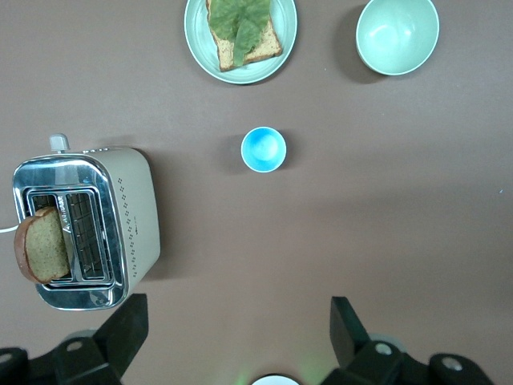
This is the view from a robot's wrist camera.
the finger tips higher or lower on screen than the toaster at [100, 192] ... lower
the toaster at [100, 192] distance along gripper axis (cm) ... 29
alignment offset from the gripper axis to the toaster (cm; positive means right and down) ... -22, -4
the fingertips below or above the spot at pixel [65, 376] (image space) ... above
